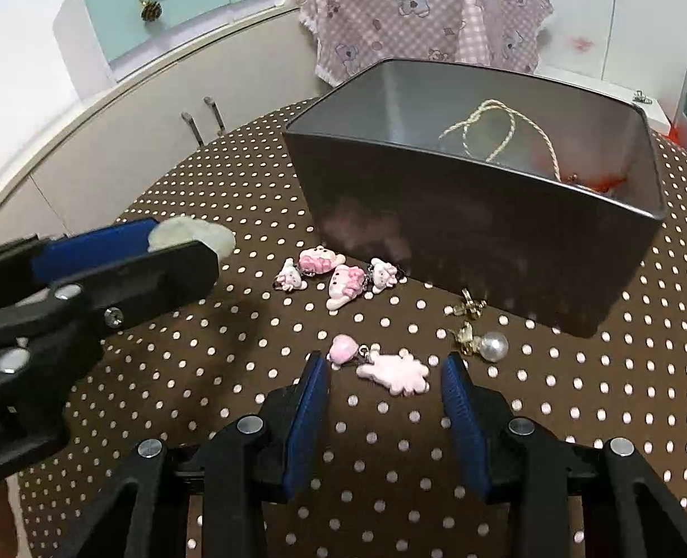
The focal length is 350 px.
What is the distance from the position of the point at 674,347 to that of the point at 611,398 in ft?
0.15

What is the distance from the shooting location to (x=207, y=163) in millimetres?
270

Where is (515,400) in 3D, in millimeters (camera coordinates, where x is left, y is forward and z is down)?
(-61, 110, 45)

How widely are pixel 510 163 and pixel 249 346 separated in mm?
172

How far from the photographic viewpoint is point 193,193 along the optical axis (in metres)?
0.25

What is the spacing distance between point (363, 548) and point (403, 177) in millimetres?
128

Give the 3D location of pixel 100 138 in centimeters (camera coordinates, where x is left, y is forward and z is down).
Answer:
(47.7, 50.7, -26.2)

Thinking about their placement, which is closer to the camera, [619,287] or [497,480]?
[497,480]

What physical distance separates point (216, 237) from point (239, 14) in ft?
3.13

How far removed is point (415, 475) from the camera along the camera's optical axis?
4.02 inches

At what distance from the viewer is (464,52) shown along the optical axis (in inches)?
25.12

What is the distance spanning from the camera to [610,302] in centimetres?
9.8

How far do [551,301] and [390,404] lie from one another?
0.238 ft

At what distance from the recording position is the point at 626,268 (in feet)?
0.28

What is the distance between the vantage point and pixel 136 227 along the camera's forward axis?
12.0 centimetres

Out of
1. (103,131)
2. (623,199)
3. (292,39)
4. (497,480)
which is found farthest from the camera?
(292,39)

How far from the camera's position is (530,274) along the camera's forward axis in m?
0.11

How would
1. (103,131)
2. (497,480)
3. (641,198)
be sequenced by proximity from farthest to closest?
(103,131) > (641,198) > (497,480)

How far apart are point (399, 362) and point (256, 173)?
0.18 m

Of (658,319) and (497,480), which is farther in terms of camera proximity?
(658,319)

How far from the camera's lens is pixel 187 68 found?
595 millimetres

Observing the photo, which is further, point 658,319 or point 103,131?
point 103,131

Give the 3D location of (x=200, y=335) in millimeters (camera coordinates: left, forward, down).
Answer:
(70, 158, 27)
